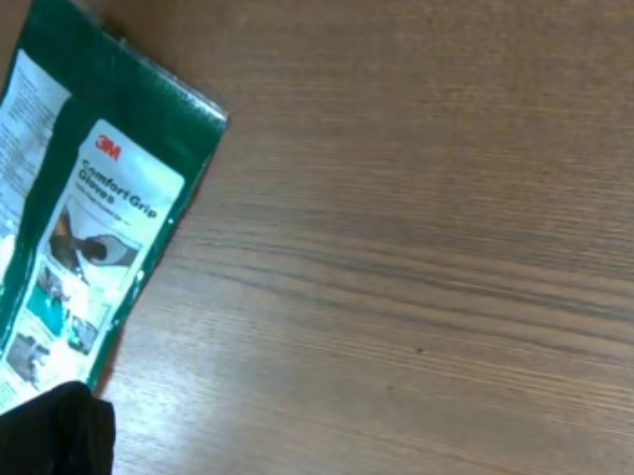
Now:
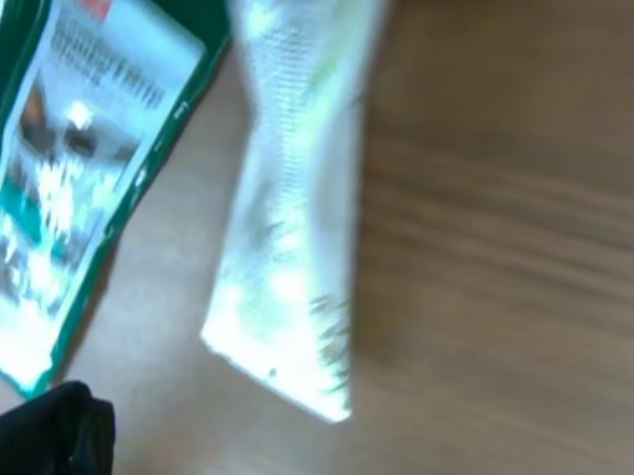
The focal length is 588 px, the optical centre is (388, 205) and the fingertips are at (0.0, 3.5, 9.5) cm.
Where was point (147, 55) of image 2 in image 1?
[144, 187]
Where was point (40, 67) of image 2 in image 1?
[66, 201]
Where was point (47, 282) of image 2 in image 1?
[64, 367]
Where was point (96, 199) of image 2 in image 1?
[106, 296]
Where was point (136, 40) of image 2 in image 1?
[137, 177]
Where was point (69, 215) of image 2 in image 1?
[84, 311]
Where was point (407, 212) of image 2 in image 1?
[333, 282]
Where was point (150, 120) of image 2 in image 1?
[146, 233]
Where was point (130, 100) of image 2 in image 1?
[131, 220]
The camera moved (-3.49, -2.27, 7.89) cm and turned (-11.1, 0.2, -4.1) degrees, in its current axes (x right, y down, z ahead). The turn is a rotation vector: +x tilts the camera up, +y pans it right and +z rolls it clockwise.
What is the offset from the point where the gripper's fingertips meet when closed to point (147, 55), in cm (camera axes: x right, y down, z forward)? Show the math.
In image 1: (144, 187)
Lens distortion: small
Without the rotation = (144, 187) rotated by (11.1, -0.2, 4.1) degrees = (141, 53)
Shift in x = 141 - 147 = -6 px, too small to triangulate
Depth by eye ≈ 22.7 cm
Right of the camera = (x - centre x) × depth / focal length = (147 - 388) × 22.7 / 588 = -9.3 cm
Down from the camera = (y - centre y) × depth / focal length = (55 - 205) × 22.7 / 588 = -5.8 cm
Offset = (right, down, depth) - fingertips = (-9.3, -5.8, 22.7) - (0.0, 3.5, 9.5) = (-9.3, -9.3, 13.2) cm
Would closing now pinch that exact spot? no
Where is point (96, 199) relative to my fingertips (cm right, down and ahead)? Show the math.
In image 1: (106, 296)
Lens distortion: small
Without the rotation = (106, 296) rotated by (11.1, -0.2, 4.1) degrees = (104, 161)
Shift in y = 161 - 199 = -38 px
Pixels from centre = 161 - 205 = -44 px
Depth = (focal length × move down - pixels from centre × move ahead) / shift = (588 × (-2.27) - (-44) × 7.89) / (-38) = (-1334.76 - (-347.16)) / (-38) = -987.6 / (-38) = 26.0 cm
Right of the camera = (x - centre x) × depth / focal length = (96 - 388) × 26.0 / 588 = -12.9 cm
Down from the camera = (y - centre y) × depth / focal length = (199 - 205) × 26.0 / 588 = -0.3 cm
Offset = (right, down, depth) - fingertips = (-12.9, -0.3, 26.0) - (0.0, 3.5, 9.5) = (-12.9, -3.8, 16.5) cm
Would closing now pinch that exact spot? no
